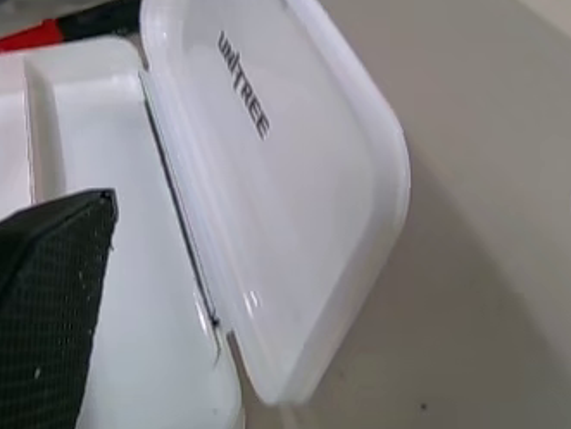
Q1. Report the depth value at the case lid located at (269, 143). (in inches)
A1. Roughly 7.4 in.

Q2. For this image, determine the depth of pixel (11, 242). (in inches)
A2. Around 2.9 in.

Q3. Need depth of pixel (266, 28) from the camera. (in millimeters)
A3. 188 mm or so.

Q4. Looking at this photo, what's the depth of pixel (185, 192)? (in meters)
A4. About 0.239 m.

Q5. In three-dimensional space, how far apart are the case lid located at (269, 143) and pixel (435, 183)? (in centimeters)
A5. 10.4 cm

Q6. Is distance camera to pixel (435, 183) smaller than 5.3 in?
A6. No

